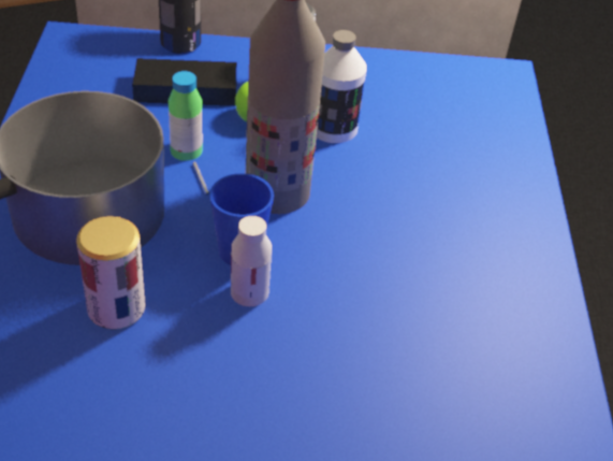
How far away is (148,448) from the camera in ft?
3.04

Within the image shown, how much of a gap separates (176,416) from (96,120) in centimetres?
43.2

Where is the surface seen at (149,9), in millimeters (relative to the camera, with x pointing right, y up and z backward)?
(-290, 410, -1685)

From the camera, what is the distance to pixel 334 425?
3.161 feet

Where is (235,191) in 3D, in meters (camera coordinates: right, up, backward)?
(-0.086, 0.047, -1.103)

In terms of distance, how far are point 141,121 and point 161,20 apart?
0.30 m

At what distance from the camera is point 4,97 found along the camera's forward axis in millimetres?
2769

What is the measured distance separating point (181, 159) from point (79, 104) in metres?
0.16

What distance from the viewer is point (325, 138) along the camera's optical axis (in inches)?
51.01

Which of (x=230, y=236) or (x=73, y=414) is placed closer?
(x=73, y=414)

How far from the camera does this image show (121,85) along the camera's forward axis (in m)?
1.36

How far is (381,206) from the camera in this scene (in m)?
1.21

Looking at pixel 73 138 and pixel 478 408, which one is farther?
pixel 73 138

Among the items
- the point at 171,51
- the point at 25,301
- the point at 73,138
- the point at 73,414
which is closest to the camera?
the point at 73,414

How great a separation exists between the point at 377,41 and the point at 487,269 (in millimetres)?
703

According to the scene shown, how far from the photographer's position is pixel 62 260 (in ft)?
3.59

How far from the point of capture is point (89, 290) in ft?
3.25

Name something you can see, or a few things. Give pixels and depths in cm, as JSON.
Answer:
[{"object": "cup", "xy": [238, 201], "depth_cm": 111.3}, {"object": "bottle", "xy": [250, 263], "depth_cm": 102.0}, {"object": "box", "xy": [208, 75], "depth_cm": 133.7}]
